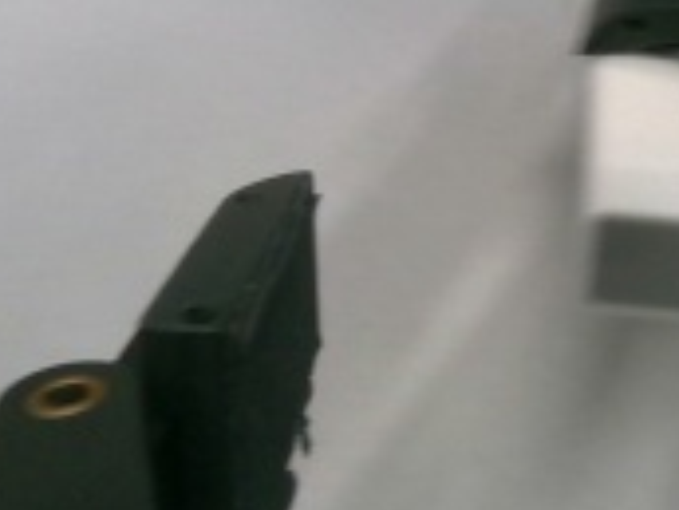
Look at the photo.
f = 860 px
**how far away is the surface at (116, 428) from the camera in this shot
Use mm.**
~68 mm.

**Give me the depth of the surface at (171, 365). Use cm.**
~7.3 cm.

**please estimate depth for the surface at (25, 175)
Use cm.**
~19.9 cm.

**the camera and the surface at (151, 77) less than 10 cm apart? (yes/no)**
No.

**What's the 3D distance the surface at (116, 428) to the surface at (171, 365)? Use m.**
~0.007 m.

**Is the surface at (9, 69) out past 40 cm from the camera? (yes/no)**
No.

